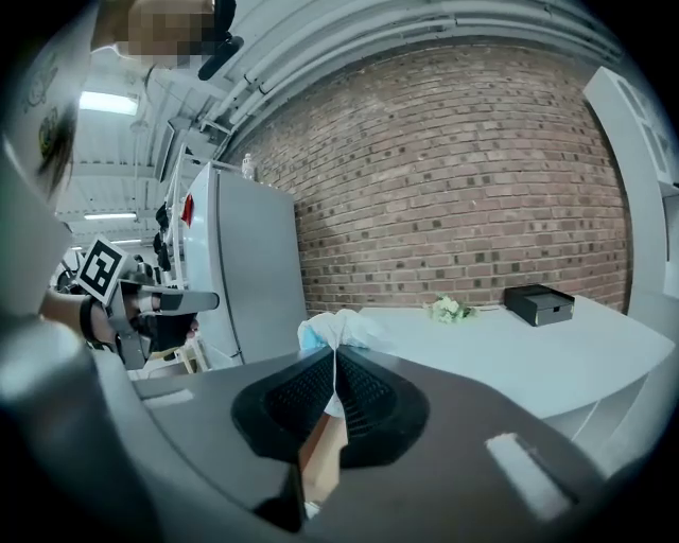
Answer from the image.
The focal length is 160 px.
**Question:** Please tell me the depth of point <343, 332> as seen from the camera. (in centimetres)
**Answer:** about 11.1 centimetres

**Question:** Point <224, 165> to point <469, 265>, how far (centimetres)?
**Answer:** about 181.4 centimetres

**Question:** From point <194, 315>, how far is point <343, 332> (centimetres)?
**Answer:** about 23.3 centimetres

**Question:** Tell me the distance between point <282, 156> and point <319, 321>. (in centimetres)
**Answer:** about 139.8 centimetres

